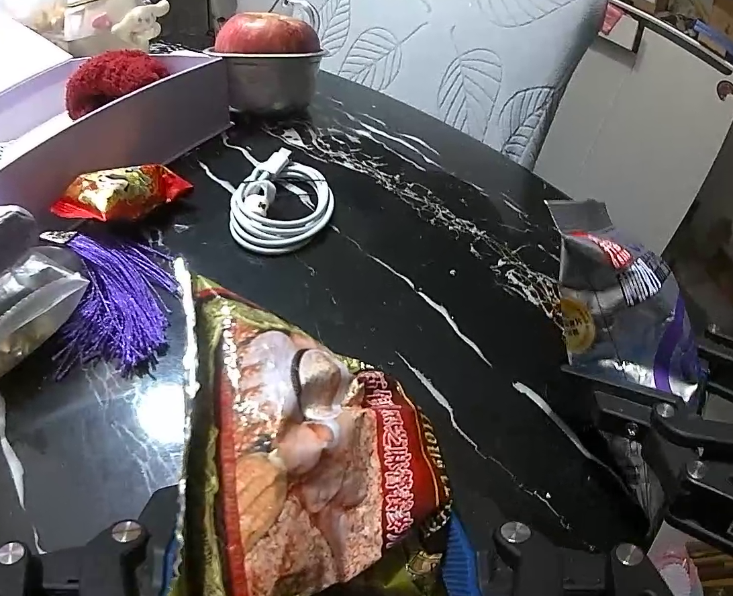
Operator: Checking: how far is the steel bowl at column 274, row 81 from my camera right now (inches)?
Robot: approximately 10.3 inches
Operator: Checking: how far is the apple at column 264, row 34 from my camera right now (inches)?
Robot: approximately 9.4 inches
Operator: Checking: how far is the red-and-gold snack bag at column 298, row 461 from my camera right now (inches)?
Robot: approximately 2.7 inches
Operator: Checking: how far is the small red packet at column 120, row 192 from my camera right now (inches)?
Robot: approximately 6.4 inches
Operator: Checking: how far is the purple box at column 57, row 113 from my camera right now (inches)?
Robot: approximately 11.9 inches
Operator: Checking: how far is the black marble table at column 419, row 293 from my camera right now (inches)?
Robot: approximately 7.1 inches
